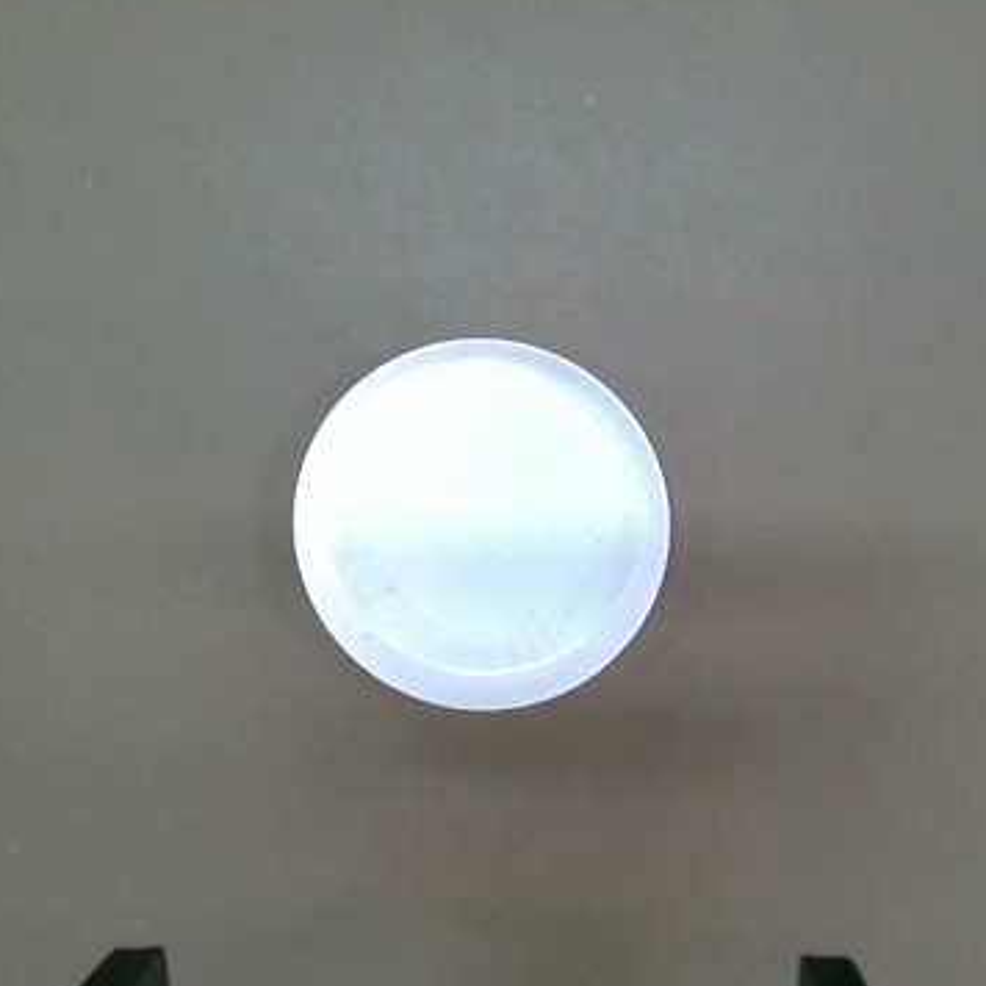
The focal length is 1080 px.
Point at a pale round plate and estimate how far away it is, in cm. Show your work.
Position in the image: (480, 511)
Edges: (349, 392), (614, 656)
Span in pixels = √((614 − 349)² + (656 − 392)²) = 374 px
Physical span ≈ 18.3 cm
Depth = focal length × physical span ÷ span in pixels = 1080 × 18.3 ÷ 374 = 52.8 cm
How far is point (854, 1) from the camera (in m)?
0.491
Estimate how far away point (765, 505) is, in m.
0.542
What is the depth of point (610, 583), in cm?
54.2
